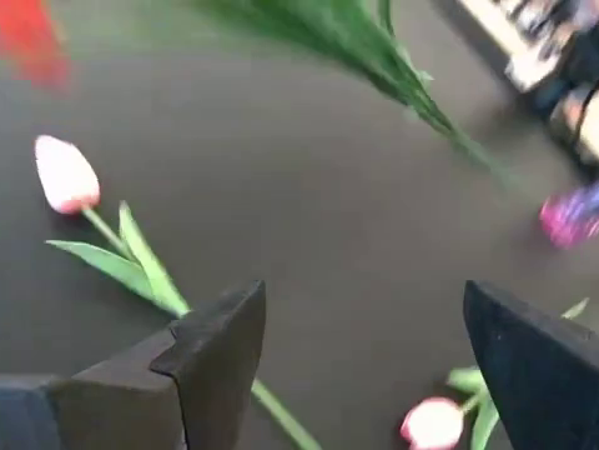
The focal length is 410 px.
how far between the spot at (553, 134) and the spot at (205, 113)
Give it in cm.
59.0 centimetres.

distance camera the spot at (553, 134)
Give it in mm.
657 millimetres.

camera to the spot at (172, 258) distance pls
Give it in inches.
12.5 inches.

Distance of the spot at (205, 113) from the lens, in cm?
38.9 centimetres.

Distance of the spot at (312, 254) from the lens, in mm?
369 millimetres.

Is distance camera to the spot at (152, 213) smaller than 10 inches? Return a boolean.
False

